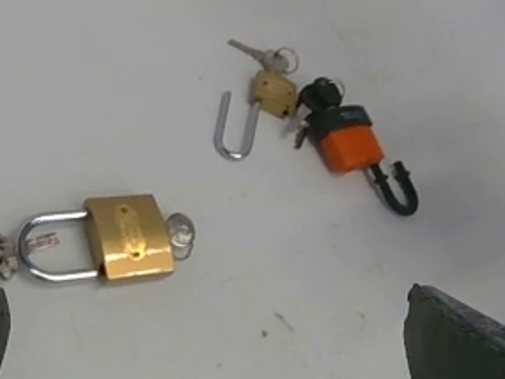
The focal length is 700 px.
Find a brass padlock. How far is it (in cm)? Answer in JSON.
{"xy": [137, 241], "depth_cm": 36.4}
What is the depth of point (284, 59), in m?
0.501
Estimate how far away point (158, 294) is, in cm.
37.5
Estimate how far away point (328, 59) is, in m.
0.533
